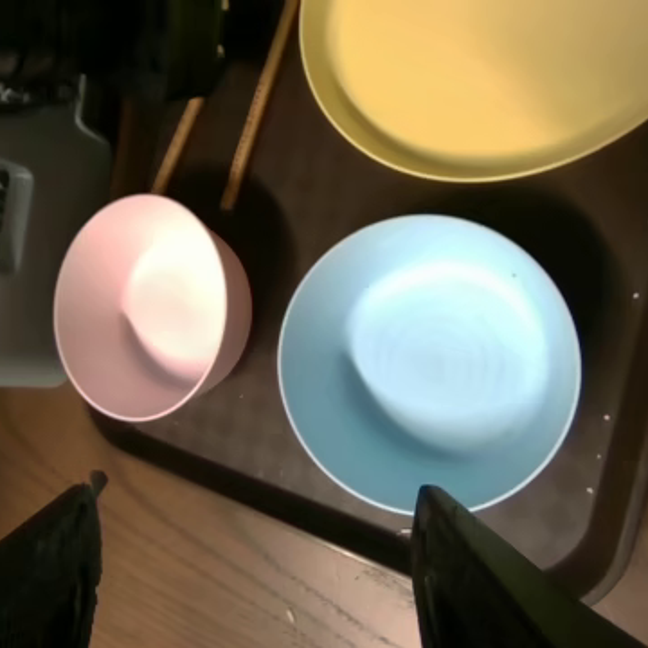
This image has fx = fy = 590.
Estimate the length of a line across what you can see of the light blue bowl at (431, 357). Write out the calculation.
Physical span: about 12.0 cm
Opposite edges: (279, 365), (580, 365)
Span in the image = 580 - 279 = 301 px
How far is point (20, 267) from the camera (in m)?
0.346
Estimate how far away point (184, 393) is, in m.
0.331
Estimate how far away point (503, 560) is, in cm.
7.0
